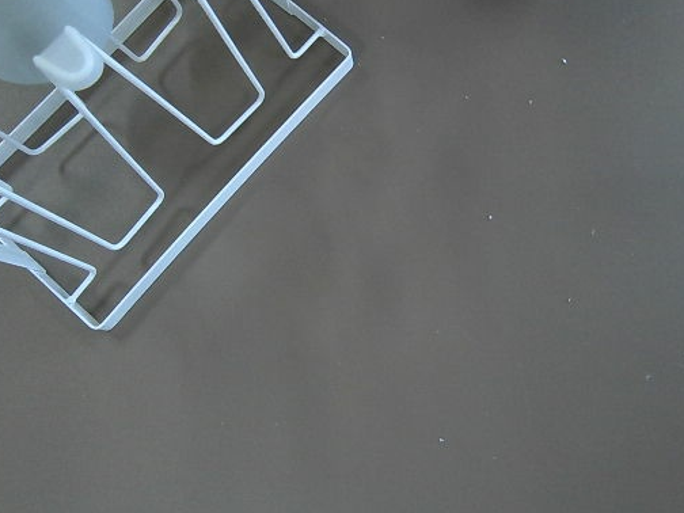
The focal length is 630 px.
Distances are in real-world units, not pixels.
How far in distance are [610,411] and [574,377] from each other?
0.026 metres

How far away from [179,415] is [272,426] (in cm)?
5.5

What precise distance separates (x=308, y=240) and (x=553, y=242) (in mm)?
146

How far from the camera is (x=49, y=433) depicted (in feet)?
1.254

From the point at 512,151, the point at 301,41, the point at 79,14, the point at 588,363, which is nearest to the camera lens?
the point at 79,14

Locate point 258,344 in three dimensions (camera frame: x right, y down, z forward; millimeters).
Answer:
(-49, 52, 378)

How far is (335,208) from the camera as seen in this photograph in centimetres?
38.7

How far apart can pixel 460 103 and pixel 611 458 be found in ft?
0.738

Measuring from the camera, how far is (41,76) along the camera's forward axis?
31.7 cm

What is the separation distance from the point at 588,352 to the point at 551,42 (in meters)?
0.193

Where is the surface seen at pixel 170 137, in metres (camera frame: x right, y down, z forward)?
(-0.109, -0.075, 0.405)

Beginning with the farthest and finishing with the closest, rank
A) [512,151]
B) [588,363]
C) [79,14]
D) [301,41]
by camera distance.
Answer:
[301,41], [512,151], [588,363], [79,14]

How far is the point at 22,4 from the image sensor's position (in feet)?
0.935

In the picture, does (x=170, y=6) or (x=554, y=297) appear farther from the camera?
(x=170, y=6)

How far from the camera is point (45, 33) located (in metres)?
0.300

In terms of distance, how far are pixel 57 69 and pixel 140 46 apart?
0.625 ft

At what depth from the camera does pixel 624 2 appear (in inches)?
15.32

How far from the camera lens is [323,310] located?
1.236 feet

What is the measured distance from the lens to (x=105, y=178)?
0.405 metres

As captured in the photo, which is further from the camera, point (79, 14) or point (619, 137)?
point (619, 137)

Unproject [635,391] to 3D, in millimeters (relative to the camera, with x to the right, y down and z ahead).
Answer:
(166, 76, 350)

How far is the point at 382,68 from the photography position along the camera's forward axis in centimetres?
39.9
